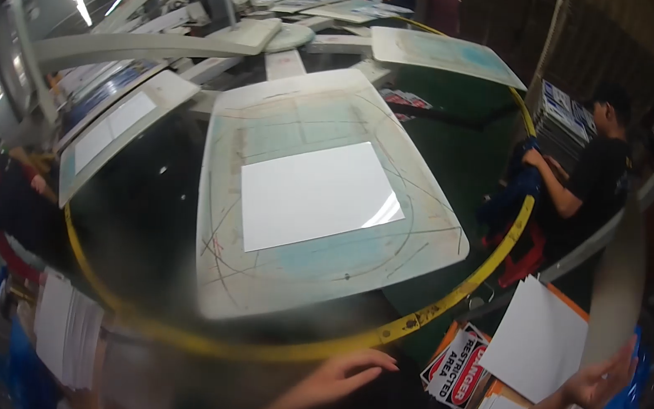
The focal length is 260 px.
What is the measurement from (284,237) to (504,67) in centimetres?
150.8

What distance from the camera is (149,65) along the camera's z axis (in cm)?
141.4

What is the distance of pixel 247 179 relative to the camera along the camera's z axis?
61.7cm

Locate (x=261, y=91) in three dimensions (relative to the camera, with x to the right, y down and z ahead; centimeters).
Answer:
(-24.9, -43.1, 89.1)

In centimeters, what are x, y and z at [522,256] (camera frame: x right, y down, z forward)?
(104.6, 28.1, 104.9)

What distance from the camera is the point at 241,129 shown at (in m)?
0.75

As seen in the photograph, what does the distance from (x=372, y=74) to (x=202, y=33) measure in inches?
58.48

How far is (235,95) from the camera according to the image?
0.89 meters

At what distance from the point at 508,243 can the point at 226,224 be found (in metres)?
0.80

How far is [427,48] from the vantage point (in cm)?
113.0

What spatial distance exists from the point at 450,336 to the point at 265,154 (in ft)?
3.67

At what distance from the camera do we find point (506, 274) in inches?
46.07

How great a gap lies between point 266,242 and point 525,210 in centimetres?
86.9

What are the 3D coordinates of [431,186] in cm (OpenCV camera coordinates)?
(25.6, -4.3, 58.7)

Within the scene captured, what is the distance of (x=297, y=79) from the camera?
0.92m

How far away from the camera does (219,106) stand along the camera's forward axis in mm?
854

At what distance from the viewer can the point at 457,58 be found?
3.496ft
